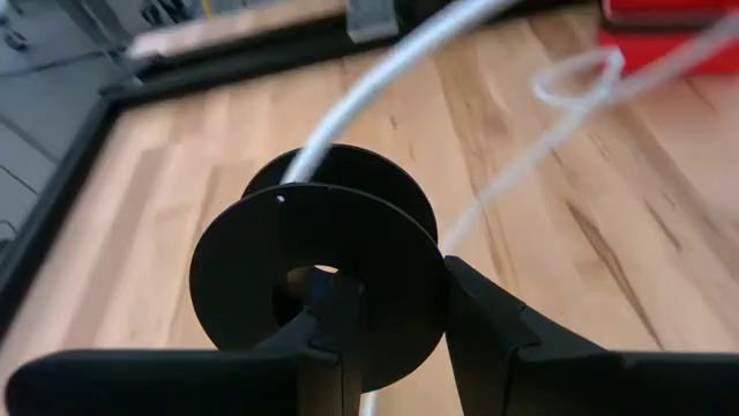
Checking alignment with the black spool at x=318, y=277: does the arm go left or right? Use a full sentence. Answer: Aligning the TCP with the black spool at x=318, y=277 requires a shift to the left.
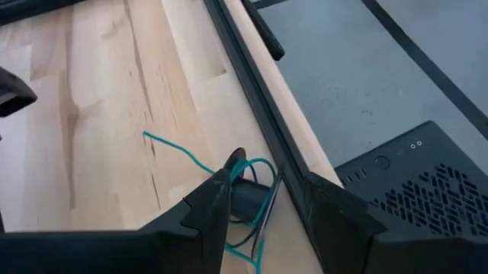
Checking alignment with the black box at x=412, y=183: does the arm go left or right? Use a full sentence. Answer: Aligning the TCP with the black box at x=412, y=183 requires a shift to the right.
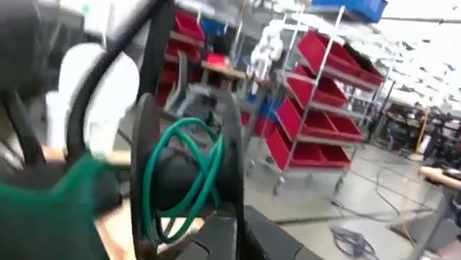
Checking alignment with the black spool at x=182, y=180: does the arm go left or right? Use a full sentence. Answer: Aligning the TCP with the black spool at x=182, y=180 requires a shift to the left.
